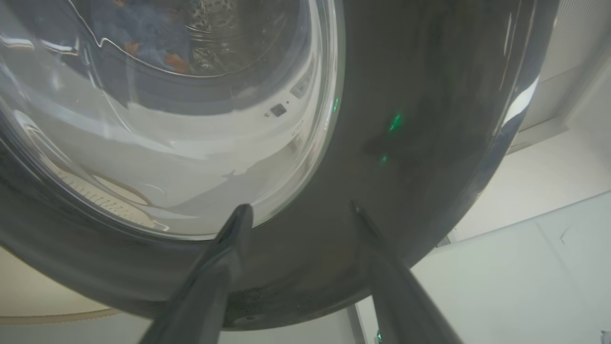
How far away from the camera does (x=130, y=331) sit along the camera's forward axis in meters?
0.440

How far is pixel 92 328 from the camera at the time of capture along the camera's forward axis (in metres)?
0.389
